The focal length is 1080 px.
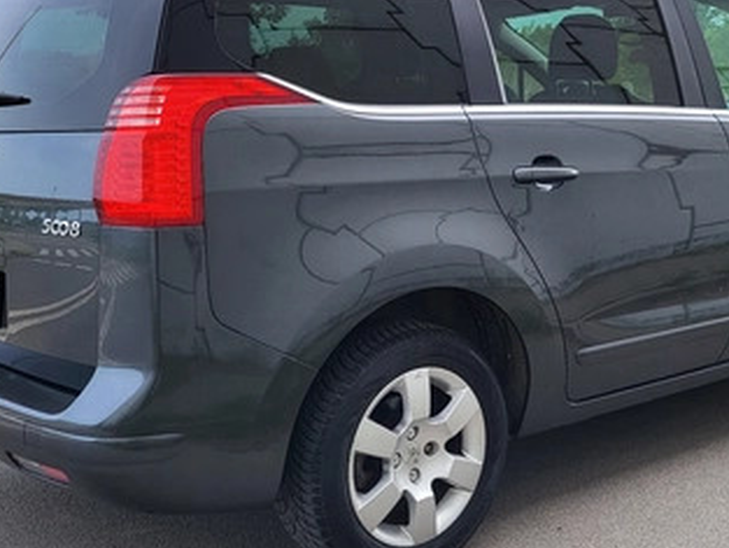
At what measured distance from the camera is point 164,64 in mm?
2604

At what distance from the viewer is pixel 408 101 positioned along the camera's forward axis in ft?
9.64

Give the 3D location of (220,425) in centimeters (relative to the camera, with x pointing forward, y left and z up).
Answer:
(263, 34, -36)

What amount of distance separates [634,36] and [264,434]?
189 centimetres

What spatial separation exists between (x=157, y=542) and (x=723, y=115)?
2.36 metres

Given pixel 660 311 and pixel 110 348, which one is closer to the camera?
pixel 110 348

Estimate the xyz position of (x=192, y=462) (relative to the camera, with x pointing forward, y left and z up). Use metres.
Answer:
(2.64, 0.41, -0.45)

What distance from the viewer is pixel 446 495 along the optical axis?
121 inches

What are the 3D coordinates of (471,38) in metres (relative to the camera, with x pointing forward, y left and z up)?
(3.12, -0.31, 0.68)

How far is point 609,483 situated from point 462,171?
1398 mm

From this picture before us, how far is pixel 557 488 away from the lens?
3.70 m

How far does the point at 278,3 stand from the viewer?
2.77 meters

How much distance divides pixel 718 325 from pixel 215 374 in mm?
1931

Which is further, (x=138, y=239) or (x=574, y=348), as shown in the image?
(x=574, y=348)

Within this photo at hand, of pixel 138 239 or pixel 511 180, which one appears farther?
pixel 511 180

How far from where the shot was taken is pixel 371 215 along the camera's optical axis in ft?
9.13

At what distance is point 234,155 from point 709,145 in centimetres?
182

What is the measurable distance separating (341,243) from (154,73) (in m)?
0.60

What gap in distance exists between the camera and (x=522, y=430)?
329cm

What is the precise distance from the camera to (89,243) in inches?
103

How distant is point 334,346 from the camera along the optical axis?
274 cm
